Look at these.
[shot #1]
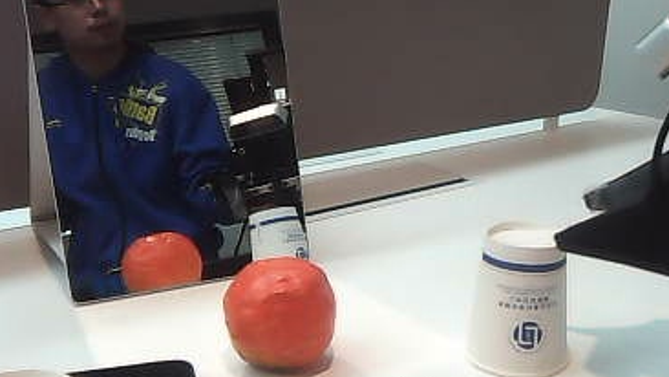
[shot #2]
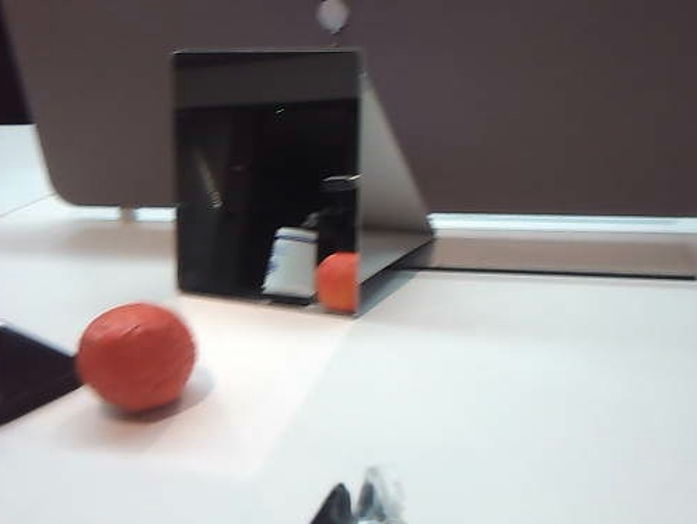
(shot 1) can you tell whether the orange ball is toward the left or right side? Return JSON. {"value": "left"}
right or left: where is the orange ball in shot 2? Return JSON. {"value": "left"}
